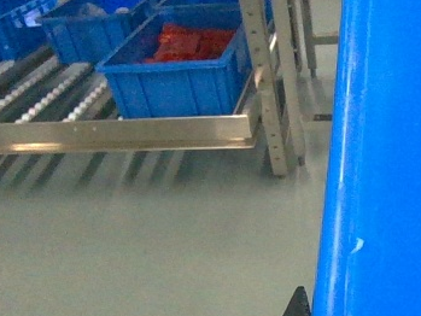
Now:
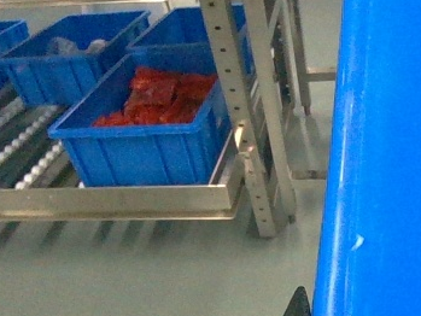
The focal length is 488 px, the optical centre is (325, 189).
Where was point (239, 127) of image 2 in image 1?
[259, 67]
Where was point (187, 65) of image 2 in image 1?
[209, 22]
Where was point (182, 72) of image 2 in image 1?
[204, 28]
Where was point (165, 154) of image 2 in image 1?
[195, 88]
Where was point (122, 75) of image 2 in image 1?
[150, 31]
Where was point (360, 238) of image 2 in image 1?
moved
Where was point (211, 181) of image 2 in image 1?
[235, 112]
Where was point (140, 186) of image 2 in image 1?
[172, 118]
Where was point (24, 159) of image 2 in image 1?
[64, 104]
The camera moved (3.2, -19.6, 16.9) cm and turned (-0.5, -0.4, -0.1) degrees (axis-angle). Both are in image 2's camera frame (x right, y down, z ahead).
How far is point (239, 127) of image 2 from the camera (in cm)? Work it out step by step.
Same point in image 1: (259, 67)
Lens distortion: small
With the camera's turn undone = (259, 67) rotated by (0.5, 0.4, 0.1) degrees = (263, 62)
Shift in y = 62 - 127 = -65 px
Pixels from centre = 62 - 189 = -127 px
Depth = (focal length · move down - pixels from centre · move ahead) / shift = (488 · (-19.6) - (-127) · 16.9) / (-65) = (-9564.8 - (-2146.3)) / (-65) = -7418.5 / (-65) = 114.1 cm
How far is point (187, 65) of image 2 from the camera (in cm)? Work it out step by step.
Same point in image 1: (209, 22)
Lens distortion: small
With the camera's turn undone = (209, 22) rotated by (0.5, 0.4, 0.1) degrees = (213, 17)
Shift in y = 17 - 65 = -48 px
Pixels from centre = 17 - 189 = -172 px
Depth = (focal length · move down - pixels from centre · move ahead) / shift = (488 · (-19.6) - (-172) · 16.9) / (-48) = (-9564.8 - (-2906.8)) / (-48) = -6658 / (-48) = 138.7 cm
